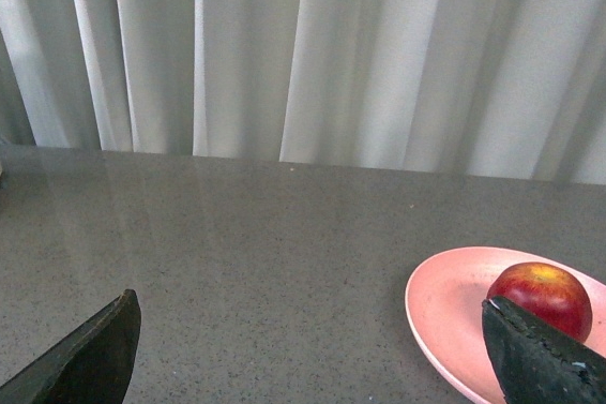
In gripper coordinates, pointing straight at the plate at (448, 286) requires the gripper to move down.
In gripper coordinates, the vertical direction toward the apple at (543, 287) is down.
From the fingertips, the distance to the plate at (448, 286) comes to 16.3 inches.
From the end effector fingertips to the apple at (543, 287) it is 13.8 inches.
